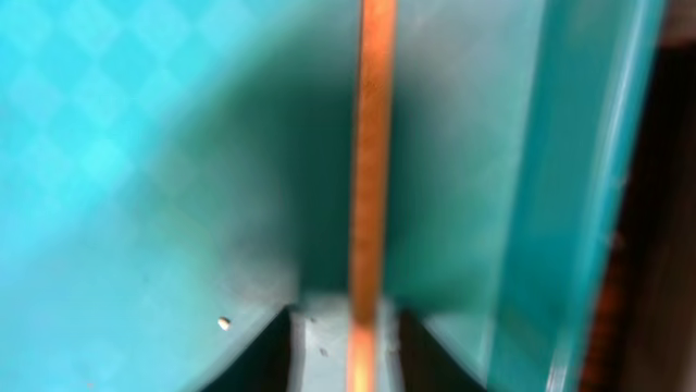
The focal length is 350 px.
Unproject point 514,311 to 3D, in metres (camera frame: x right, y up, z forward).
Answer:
(0.045, -0.031, 0.092)

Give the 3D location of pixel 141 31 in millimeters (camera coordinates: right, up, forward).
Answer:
(-50, 40, 86)

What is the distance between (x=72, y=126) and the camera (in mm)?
92

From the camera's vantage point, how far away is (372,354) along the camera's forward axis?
103mm

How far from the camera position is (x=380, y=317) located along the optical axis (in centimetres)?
9.9

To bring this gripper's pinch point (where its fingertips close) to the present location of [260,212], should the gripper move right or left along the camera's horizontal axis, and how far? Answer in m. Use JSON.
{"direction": "left", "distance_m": 0.023}

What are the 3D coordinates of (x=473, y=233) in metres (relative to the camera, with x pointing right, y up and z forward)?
(0.033, -0.010, 0.091)

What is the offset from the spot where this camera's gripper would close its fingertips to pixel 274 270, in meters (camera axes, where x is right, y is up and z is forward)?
(-0.019, 0.014, 0.004)

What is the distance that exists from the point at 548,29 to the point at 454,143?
0.109 ft

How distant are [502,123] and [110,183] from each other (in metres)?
0.103

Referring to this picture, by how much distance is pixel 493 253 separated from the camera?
0.092 meters

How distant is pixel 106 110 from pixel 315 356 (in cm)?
8.9

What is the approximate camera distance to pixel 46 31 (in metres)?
0.087

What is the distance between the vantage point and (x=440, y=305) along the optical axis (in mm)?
96

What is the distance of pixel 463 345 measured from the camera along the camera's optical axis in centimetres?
10.0

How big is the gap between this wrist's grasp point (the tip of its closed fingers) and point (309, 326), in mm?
13

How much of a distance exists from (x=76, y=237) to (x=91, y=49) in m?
0.052

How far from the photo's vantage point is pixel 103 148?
9.3cm

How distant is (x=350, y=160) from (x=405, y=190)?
0.016 meters

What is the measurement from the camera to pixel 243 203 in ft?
0.312

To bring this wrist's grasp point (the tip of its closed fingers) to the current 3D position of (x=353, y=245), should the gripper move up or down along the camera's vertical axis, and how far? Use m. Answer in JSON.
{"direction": "up", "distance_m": 0.021}

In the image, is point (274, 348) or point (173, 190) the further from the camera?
point (173, 190)

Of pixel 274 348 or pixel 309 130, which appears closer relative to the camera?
pixel 274 348
